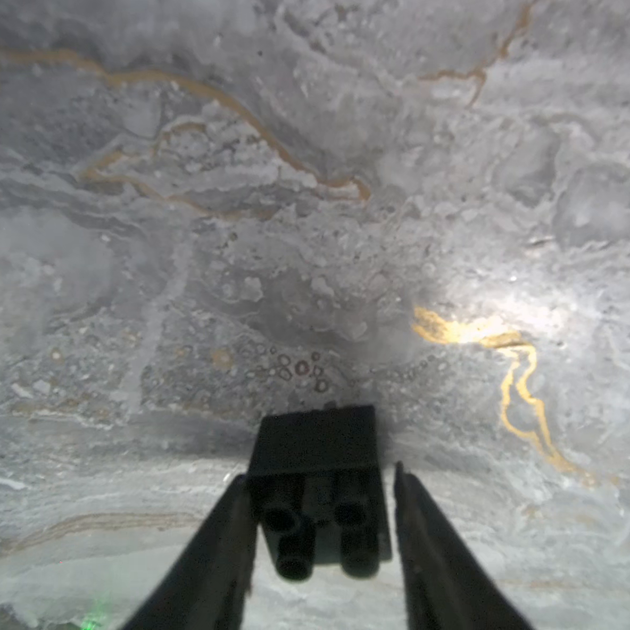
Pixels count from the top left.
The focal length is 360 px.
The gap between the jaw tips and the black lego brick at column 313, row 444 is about 1.7 cm.
